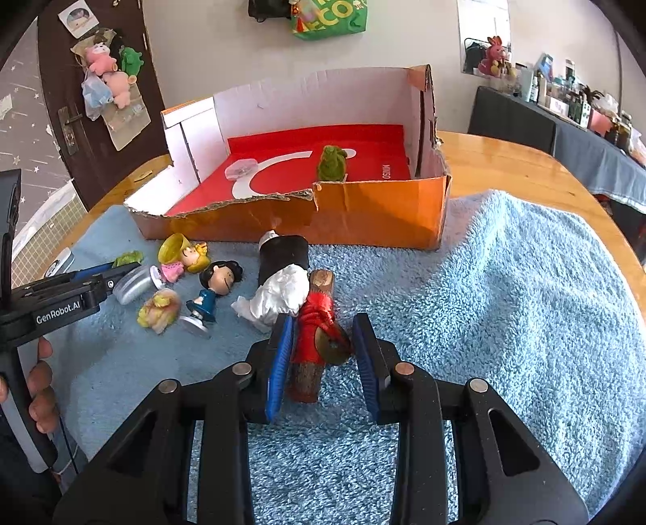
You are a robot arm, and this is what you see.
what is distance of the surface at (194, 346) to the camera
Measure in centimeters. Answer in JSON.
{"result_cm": 12.7}
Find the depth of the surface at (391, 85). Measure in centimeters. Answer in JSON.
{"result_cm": 24.2}
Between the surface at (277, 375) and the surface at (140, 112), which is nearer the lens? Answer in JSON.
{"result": "surface at (277, 375)"}
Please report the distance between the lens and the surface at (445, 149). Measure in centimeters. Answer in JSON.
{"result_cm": 29.9}
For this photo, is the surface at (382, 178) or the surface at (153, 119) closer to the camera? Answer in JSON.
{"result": "surface at (382, 178)"}
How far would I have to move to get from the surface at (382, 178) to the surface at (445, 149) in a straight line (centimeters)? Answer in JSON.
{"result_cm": 15.7}
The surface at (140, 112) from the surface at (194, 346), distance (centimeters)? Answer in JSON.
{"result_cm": 160.6}
